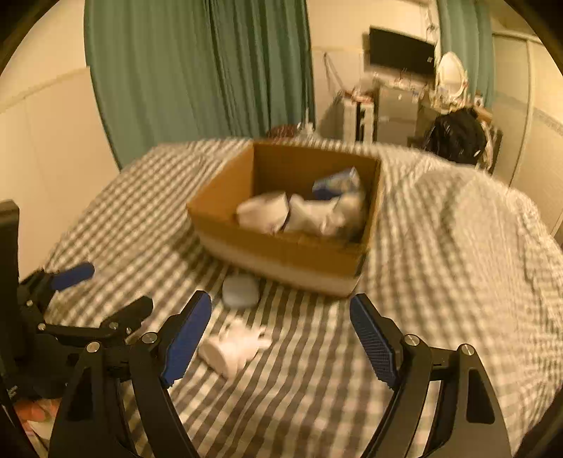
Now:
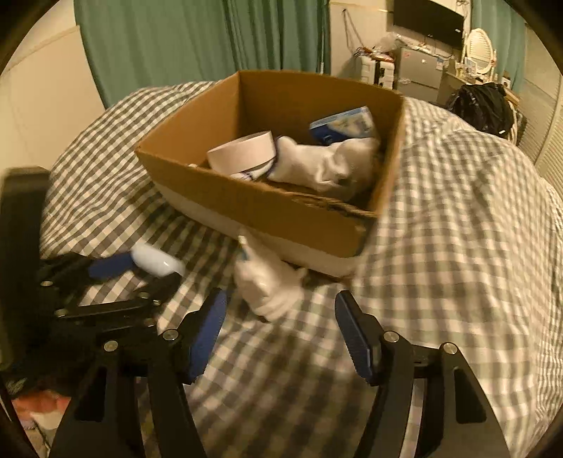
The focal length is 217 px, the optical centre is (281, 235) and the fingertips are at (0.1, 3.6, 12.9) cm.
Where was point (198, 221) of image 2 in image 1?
[238, 264]
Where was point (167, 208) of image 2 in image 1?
[204, 255]
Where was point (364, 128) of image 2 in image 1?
[353, 185]
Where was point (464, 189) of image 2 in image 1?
[433, 219]
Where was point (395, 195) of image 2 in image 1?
[379, 233]
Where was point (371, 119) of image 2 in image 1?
[358, 177]
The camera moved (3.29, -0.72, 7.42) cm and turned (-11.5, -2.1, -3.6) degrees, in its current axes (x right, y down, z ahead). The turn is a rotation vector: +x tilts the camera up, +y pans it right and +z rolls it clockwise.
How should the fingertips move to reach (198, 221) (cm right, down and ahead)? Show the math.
In image 1: (238, 264)
Lens distortion: small
With the camera's turn undone = (238, 264) rotated by (11.5, 2.1, 3.6) degrees = (246, 218)
Shift in x = 246 - 198 = 48 px
Pixels from centre = 246 - 281 = -35 px
Depth = (focal length × move right - pixels from centre × move ahead) / shift = (217 × 3.29 - (-35) × 7.42) / 48 = (713.93 - (-259.7)) / 48 = 973.63 / 48 = 20.3 cm
Right of the camera ≈ -8.1 cm
Down from the camera ≈ -1.4 cm
From the fingertips = (right, down, depth) - fingertips = (-8.1, -1.4, 20.3) - (0.1, 3.6, 12.9) = (-8.2, -5.0, 7.4) cm
Between the fingers? no
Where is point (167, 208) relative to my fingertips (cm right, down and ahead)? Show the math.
In image 1: (204, 255)
Lens distortion: too large to triangulate
Estimated depth ≈ 22.7 cm
Right of the camera ≈ -13.3 cm
Down from the camera ≈ -3.1 cm
From the fingertips = (right, down, depth) - fingertips = (-13.3, -3.1, 22.7) - (0.1, 3.6, 12.9) = (-13.4, -6.7, 9.8) cm
Between the fingers? no
